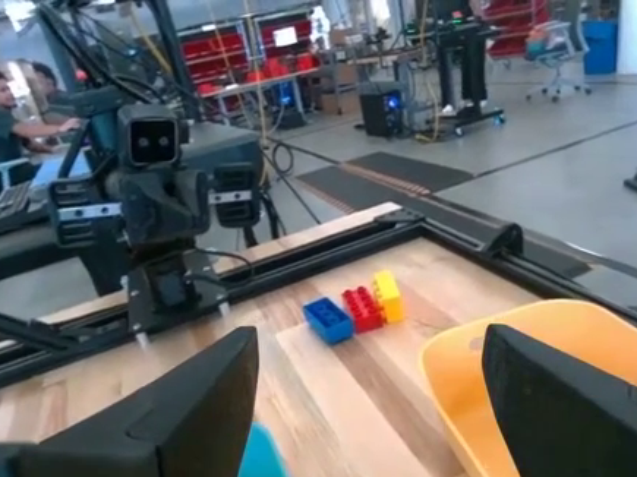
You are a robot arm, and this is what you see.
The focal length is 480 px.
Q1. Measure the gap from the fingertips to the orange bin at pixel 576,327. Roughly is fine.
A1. 31 centimetres.

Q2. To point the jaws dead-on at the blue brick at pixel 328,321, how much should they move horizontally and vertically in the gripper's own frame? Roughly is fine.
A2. Left 1 centimetre, down 18 centimetres.

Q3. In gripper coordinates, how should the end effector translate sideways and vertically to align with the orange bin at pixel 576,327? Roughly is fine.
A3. Right 18 centimetres, down 12 centimetres.

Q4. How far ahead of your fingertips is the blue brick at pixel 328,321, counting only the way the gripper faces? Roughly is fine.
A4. 36 centimetres.

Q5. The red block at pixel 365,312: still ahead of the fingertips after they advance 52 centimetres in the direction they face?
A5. No.

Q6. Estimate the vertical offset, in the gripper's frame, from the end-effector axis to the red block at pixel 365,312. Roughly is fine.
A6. Go 18 centimetres down.

